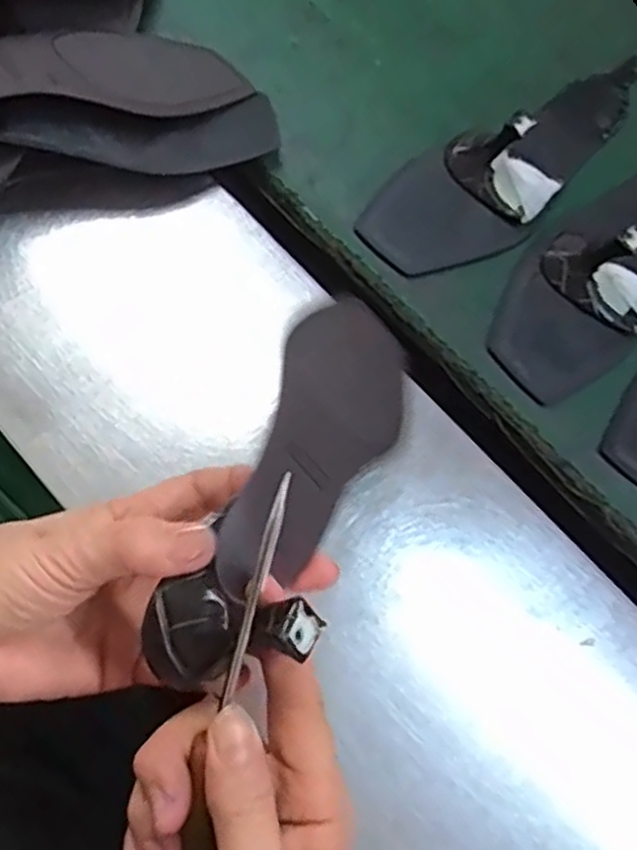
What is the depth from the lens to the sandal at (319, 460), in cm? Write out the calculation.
Opposite edges: (377, 317), (181, 691)
Actual span parallel to the image plane ≈ 18.5 cm
Apparent span = √((377 - 181)² + (691 - 317)²) = 422 px
Focal length ≈ 720 px
Distance from the camera = focal length × actual span / apparent span = 720 × 18.5 / 422 = 31.6 cm
